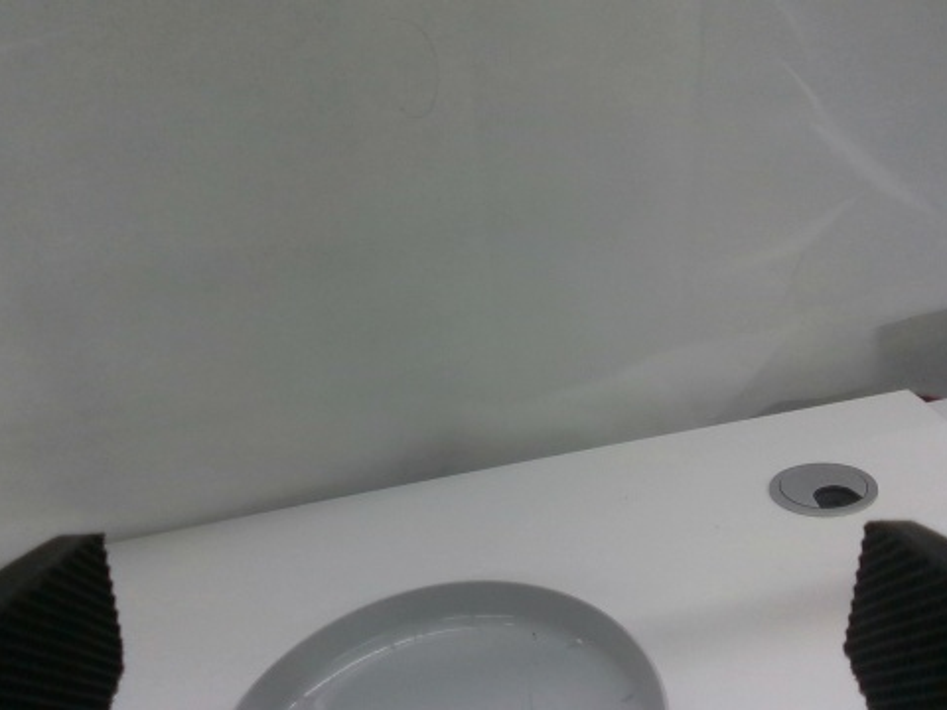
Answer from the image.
How far off is the grey bowl at (454, 661) from whoever took this picture, in centimetres?
Answer:
About 41.8 centimeters.
Which way and how far, horizontally and vertically, to line the fingers up with the grey bowl at (454, 661), in centimetres?
Answer:
About 0.7 centimeters left and 20.9 centimeters down.
